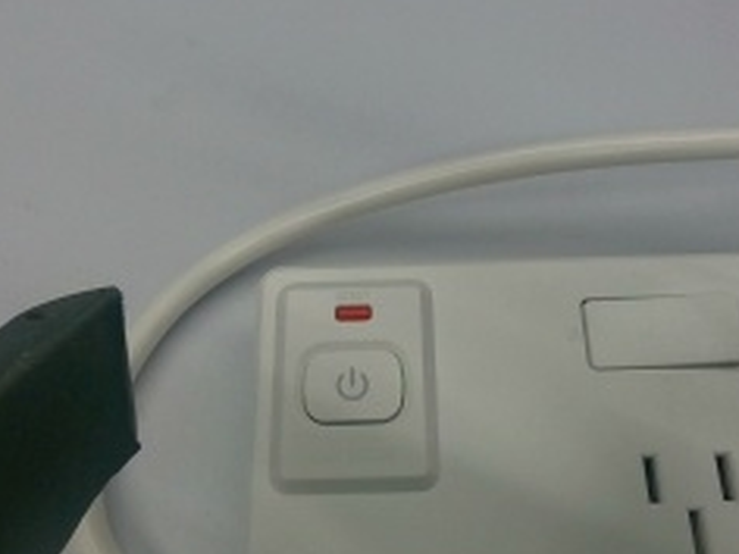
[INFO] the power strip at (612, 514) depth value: 11.4 centimeters
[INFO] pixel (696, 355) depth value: 12.3 centimeters
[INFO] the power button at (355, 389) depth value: 12.2 centimeters
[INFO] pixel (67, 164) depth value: 17.6 centimeters
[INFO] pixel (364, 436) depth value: 12.0 centimeters
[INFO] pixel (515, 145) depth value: 17.2 centimeters
